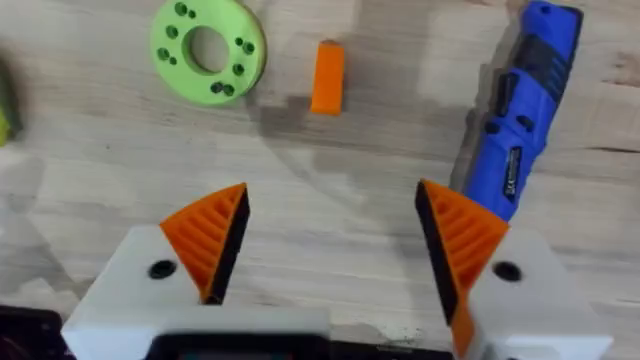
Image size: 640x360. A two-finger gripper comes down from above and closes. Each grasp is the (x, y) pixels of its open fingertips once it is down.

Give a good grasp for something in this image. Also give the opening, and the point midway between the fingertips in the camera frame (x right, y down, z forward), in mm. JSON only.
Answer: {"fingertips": [[299, 73], [356, 80]], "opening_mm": 42, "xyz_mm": [3, -71, 265]}

